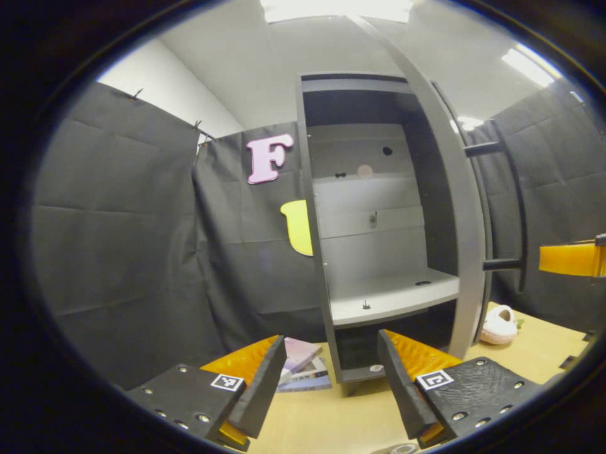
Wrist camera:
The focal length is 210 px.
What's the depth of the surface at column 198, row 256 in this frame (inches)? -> It's roughly 38.9 in from the lens.
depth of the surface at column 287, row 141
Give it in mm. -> Roughly 1133 mm.
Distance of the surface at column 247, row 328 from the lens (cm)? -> That's 93.6 cm.
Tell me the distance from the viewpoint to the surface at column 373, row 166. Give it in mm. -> Depth: 658 mm.
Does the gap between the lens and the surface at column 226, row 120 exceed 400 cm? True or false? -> False.
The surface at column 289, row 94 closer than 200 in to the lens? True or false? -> True.
